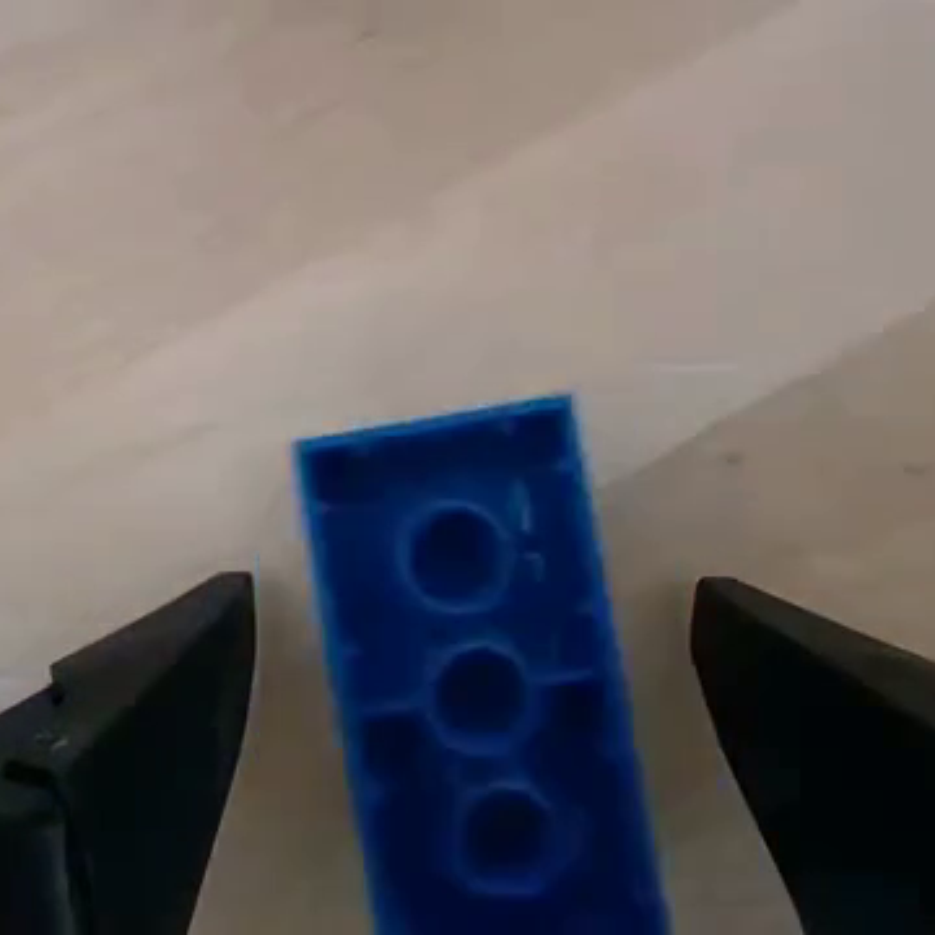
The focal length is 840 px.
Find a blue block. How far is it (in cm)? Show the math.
Position in the image: (473, 658)
Endpoints: (341, 711), (620, 662)
Apparent size = √((620 − 341)² + (711 − 662)²) = 283 px
Real size ≈ 3.3 cm
Depth = focal length × real size ÷ apparent size = 840 × 3.3 ÷ 283 = 9.8 cm
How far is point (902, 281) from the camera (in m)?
0.12
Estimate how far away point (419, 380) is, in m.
0.12
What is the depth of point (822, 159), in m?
0.12
